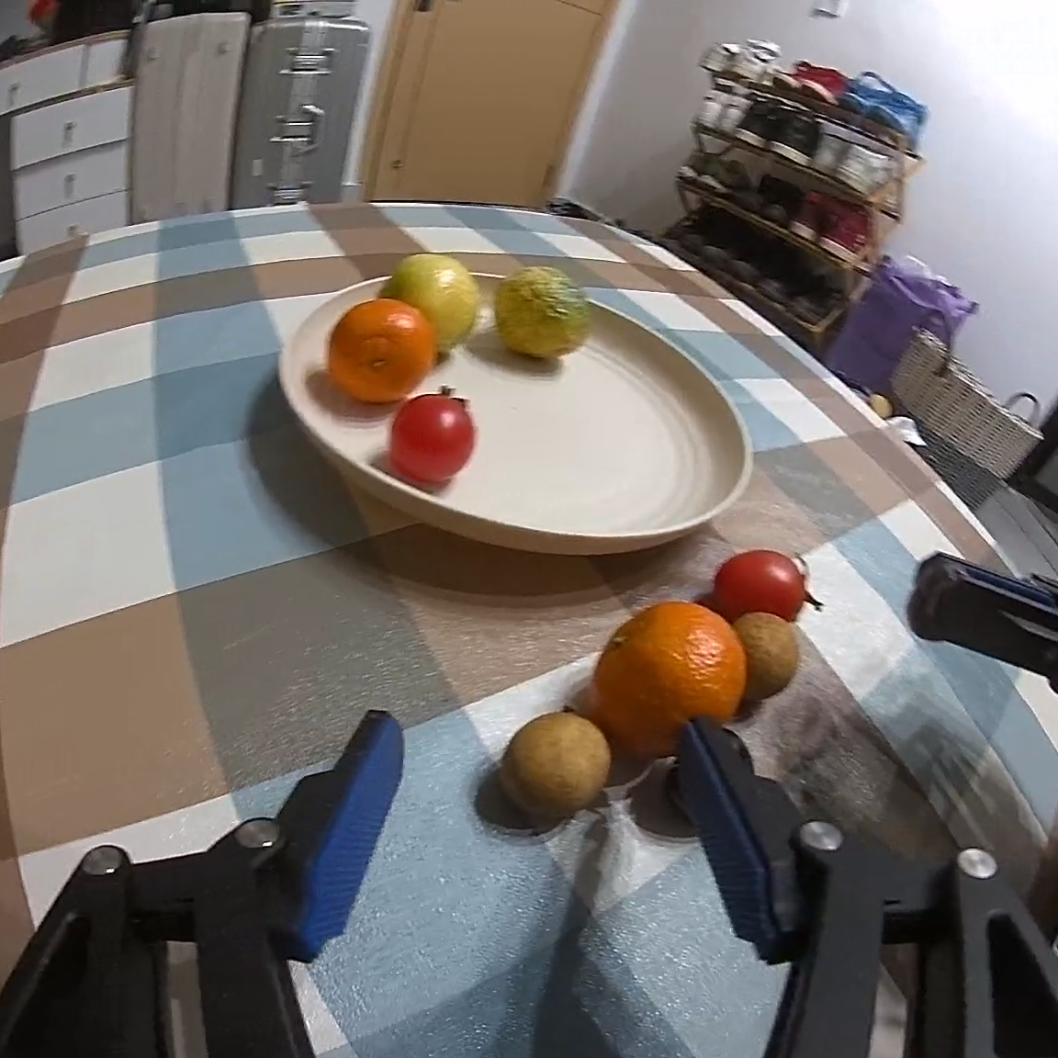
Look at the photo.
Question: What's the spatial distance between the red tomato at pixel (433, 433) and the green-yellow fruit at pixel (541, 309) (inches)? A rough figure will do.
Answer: 4 inches

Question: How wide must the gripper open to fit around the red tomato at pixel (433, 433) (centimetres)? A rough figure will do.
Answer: 3 centimetres

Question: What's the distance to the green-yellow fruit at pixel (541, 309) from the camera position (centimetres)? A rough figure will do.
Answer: 24 centimetres

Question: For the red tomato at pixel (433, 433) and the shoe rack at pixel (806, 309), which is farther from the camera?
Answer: The shoe rack

